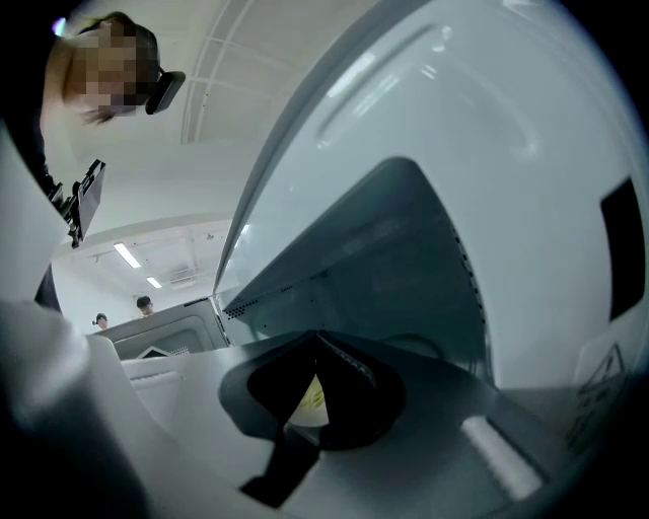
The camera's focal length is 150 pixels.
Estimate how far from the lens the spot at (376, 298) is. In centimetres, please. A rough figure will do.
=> 30 cm
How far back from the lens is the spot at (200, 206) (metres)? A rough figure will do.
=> 1.46 m
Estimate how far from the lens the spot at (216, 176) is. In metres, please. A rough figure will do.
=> 1.67 m
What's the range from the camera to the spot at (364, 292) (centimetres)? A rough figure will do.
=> 32 cm
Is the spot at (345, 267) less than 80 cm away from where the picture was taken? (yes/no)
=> yes
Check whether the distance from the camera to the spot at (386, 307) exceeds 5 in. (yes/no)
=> yes
